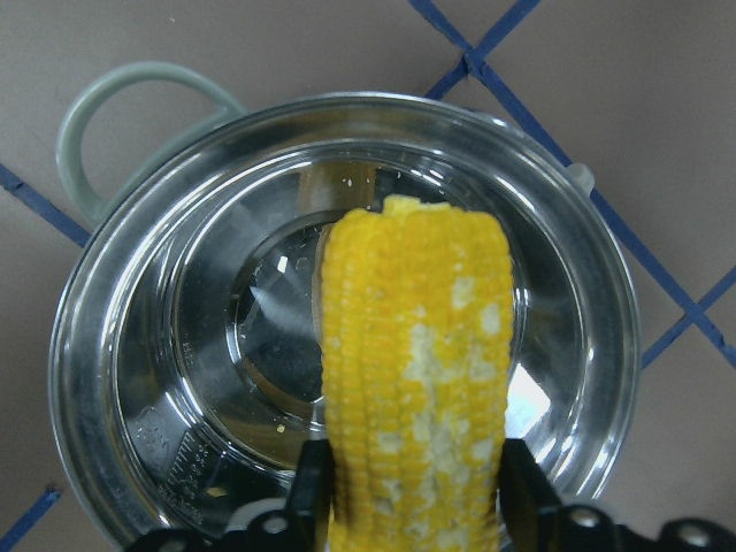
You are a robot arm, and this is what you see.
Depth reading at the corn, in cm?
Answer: 13.6 cm from the camera.
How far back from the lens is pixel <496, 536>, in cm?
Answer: The camera is 14.9 cm from pixel <496, 536>.
